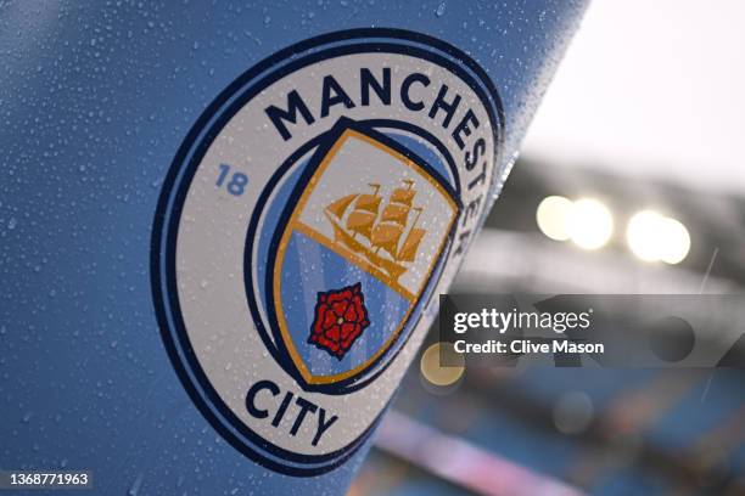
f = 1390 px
1. What's the depth of the red rose emblem at (339, 320) in this frame, in m? Tell me briefly.
0.768 m, roughly.
2. In this photo, does point (88, 125) lie less than 0.33 m from the point the shot was taken from? Reply YES or NO.
NO
3. Estimate the camera's range to the manchester city crest. Give it in m. Tell me briefly.
It's 0.753 m away.
